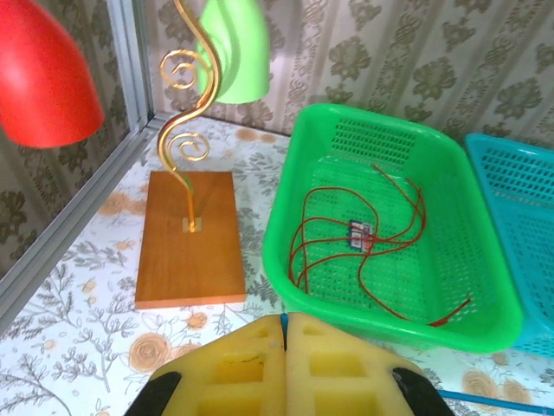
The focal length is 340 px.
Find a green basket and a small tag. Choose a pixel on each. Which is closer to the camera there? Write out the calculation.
Green basket: pixel (456, 260), depth ≈ 43.0 cm
Small tag: pixel (360, 231), depth ≈ 49.2 cm
Depths: 43.0 < 49.2
Closer: green basket
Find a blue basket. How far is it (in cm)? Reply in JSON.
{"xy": [514, 171], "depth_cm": 56.6}
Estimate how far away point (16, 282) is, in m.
0.368
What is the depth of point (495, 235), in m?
0.393
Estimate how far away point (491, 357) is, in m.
0.396
